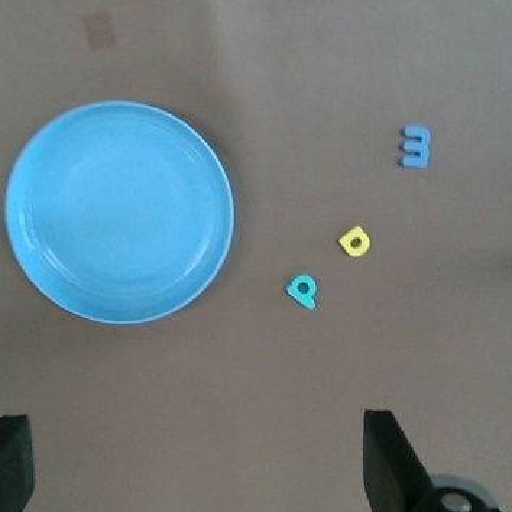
Determine the lateral and vertical displacement of the end effector required to align it with the blue plate at (120, 206) in the tool frame.
=> left 95 mm, up 37 mm
